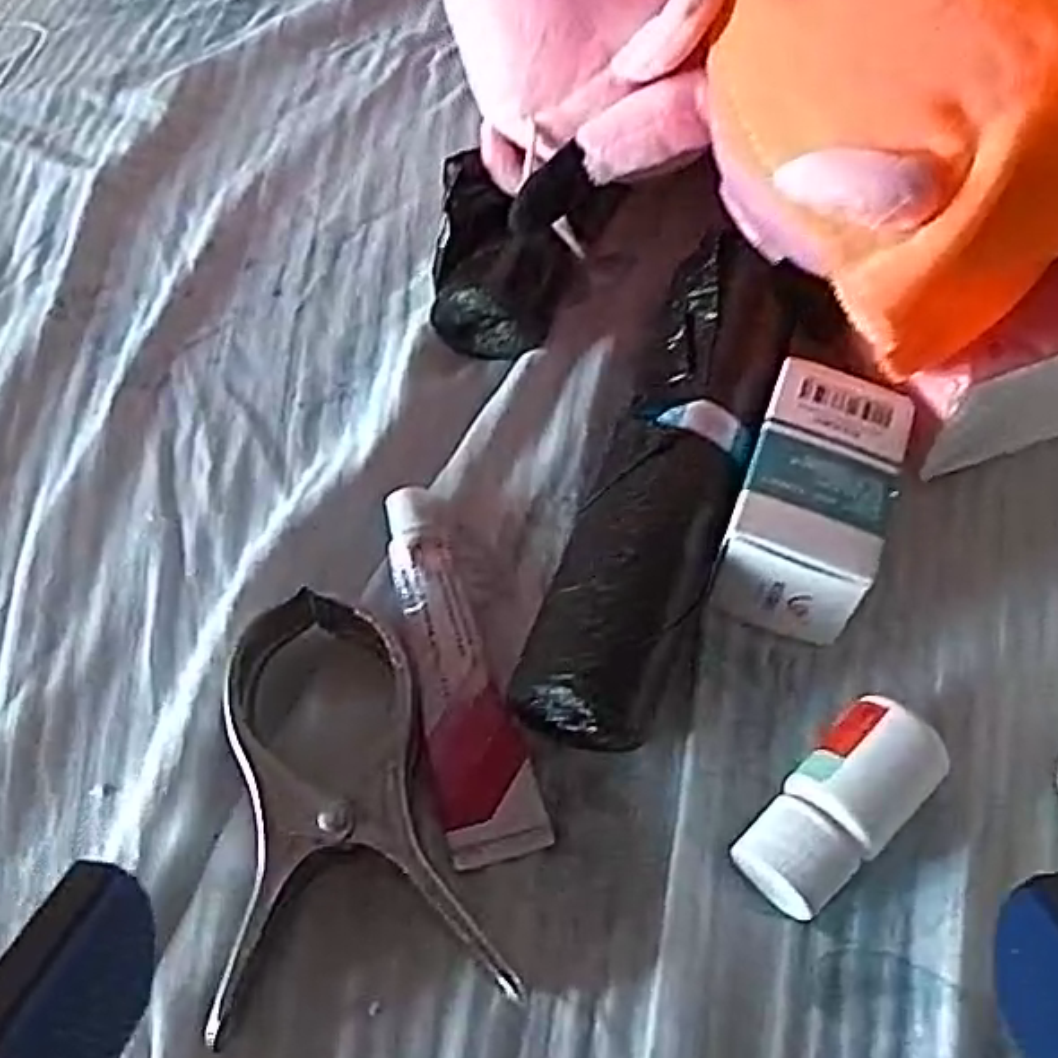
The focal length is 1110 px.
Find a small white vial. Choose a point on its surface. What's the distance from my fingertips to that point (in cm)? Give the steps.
Where the fingertips would meet: at (564, 861), depth ≈ 13.1 cm
Small white vial: at (838, 806), depth ≈ 23.9 cm
Ahead = object depth - fingertip depth = 23.9 - 13.1 = 10.8 cm
Right of the fingertips ≈ 6.1 cm
Down from the fingertips ≈ 1.7 cm
Distance = √(ahead² + right² + down²) = √(10.8² + 6.1² + 1.7²) = 12.5 cm
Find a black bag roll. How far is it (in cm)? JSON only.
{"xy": [641, 560], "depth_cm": 26.0}
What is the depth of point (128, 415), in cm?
31.5
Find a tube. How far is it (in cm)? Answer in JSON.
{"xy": [461, 685], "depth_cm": 26.6}
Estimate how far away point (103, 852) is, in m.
0.25
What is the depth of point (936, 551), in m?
0.30
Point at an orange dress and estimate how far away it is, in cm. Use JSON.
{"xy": [927, 112], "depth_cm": 20.8}
